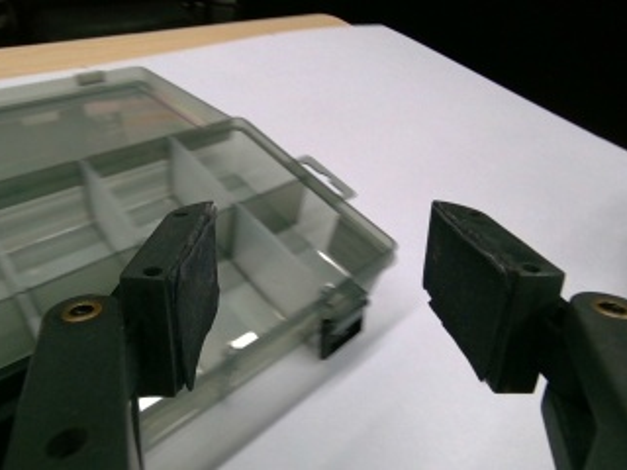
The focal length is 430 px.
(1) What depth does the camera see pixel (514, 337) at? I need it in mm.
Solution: The estimated depth of pixel (514, 337) from the camera is 78 millimeters.
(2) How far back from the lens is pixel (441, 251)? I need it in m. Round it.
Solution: Pixel (441, 251) sits 0.10 meters from the camera.
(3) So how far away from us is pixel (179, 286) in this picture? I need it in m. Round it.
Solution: The camera sees pixel (179, 286) at a depth of 0.07 meters.
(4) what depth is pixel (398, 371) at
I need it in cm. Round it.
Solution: Pixel (398, 371) appears at a camera distance of 21 centimeters.
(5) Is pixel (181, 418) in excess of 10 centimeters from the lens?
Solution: Yes
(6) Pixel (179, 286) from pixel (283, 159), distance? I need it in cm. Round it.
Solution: From pixel (179, 286) to pixel (283, 159) it is 18 centimeters.
